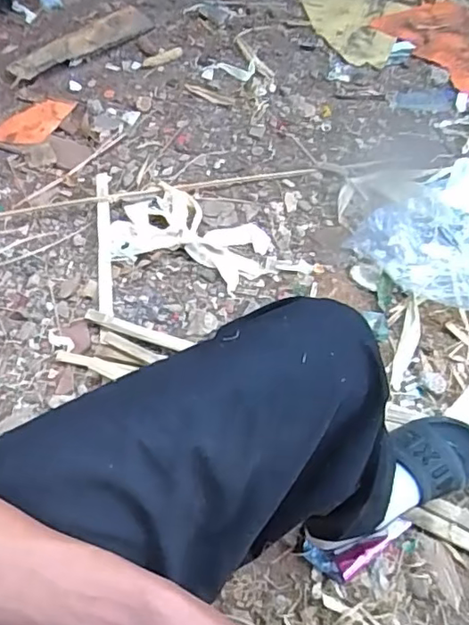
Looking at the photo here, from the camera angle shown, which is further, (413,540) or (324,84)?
(324,84)

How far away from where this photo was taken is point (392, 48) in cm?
151.0

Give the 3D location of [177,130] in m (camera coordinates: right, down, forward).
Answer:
(-0.140, -0.446, 1.368)

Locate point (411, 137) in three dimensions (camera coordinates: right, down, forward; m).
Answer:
(0.417, -0.415, 1.345)

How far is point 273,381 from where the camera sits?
0.388 metres

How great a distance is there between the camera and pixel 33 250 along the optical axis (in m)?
1.128

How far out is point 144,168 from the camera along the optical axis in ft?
4.164

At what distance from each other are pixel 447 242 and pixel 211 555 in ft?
2.764

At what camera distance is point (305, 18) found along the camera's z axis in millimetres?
1623

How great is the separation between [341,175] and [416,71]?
18.07 inches

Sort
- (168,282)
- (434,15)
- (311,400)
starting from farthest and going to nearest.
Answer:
(434,15) > (168,282) > (311,400)

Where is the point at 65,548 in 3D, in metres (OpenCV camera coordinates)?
(-0.103, 0.144, 0.348)

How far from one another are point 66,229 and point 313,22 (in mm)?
974

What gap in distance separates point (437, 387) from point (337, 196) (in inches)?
18.57

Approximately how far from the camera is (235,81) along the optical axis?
1.457 metres

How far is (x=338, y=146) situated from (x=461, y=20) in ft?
2.007

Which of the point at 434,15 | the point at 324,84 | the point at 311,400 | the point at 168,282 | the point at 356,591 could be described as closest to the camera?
the point at 311,400

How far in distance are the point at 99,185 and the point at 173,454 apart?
3.283 feet

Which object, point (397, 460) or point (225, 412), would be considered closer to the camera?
point (225, 412)

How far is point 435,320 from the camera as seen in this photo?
3.351 ft

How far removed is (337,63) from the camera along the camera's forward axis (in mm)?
1482

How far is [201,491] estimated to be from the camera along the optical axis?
391 mm
